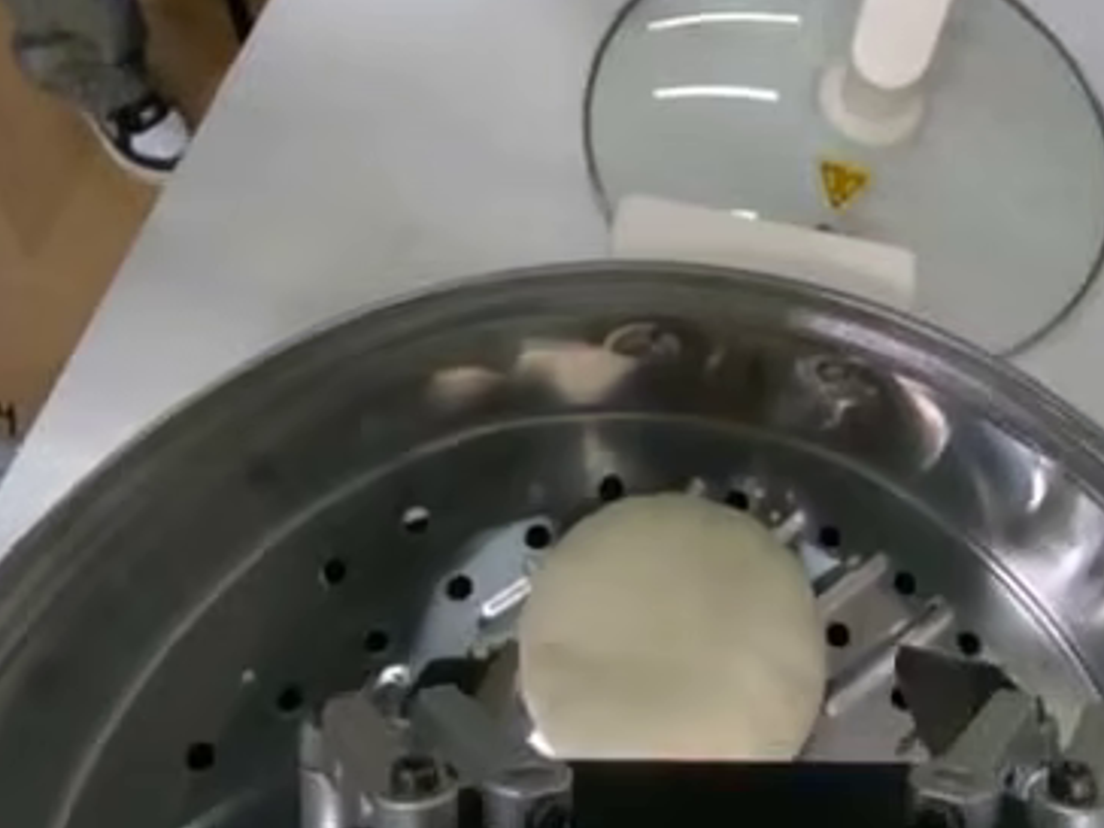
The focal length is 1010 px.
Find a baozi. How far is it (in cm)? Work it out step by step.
Position in the image: (668, 635)
Endpoints: (517, 626), (823, 626)
Apparent size = 823 − 517 = 306 px
Actual size ≈ 7.4 cm
Depth = focal length × actual size / apparent size = 1010 × 7.4 / 306 = 24.4 cm
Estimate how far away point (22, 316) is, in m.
1.263
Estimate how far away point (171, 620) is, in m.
0.245
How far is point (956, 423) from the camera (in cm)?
24.0
